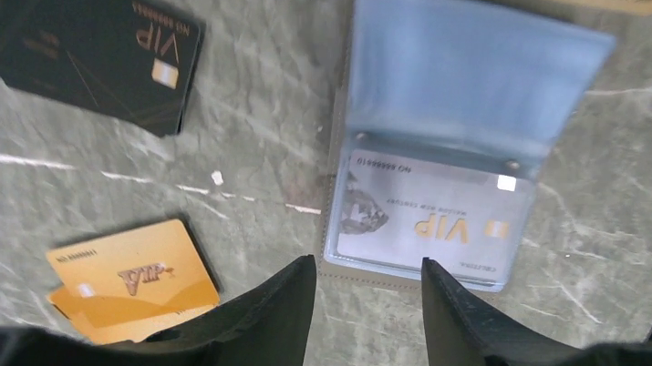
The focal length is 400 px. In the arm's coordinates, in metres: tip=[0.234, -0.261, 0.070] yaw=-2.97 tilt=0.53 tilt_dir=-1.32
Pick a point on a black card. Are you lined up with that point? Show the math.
Black card: at (98, 58)
Where the gripper would land: (376, 222)
Offset right in the picture ≈ -0.126 m
Offset up in the picture ≈ 0.074 m
Picture right, in the arm's axes = (cos(yaw), sin(yaw)) = (cos(-2.97), sin(-2.97)) = (-0.985, -0.171)
Picture up, in the arm's axes = (-sin(yaw), cos(yaw)) = (0.171, -0.985)
Move = offset right × picture right + offset up × picture up = -0.126 × (-0.985, -0.171) + 0.074 × (0.171, -0.985) = (0.137, -0.051) m
Target = tip + move = (0.234, -0.261) + (0.137, -0.051) = (0.371, -0.312) m
Length of the move = √(0.137² + (-0.051)²) = 0.146 m
Lined up (within 0.02 m)? 0.146 ≥ 0.02, so no
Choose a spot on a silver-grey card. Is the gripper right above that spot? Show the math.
Silver-grey card: at (427, 218)
Where the gripper would land: (376, 222)
Offset right in the picture ≈ 0.025 m
Offset up in the picture ≈ 0.004 m
Picture right, in the arm's axes = (cos(yaw), sin(yaw)) = (cos(-2.97), sin(-2.97)) = (-0.985, -0.171)
Picture up, in the arm's axes = (-sin(yaw), cos(yaw)) = (0.171, -0.985)
Move = offset right × picture right + offset up × picture up = 0.025 × (-0.985, -0.171) + 0.004 × (0.171, -0.985) = (-0.024, -0.008) m
Target = tip + move = (0.234, -0.261) + (-0.024, -0.008) = (0.210, -0.269) m
Length of the move = √((-0.024)² + (-0.008)²) = 0.025 m
Lined up (within 0.02 m)? 0.025 ≥ 0.02, so no
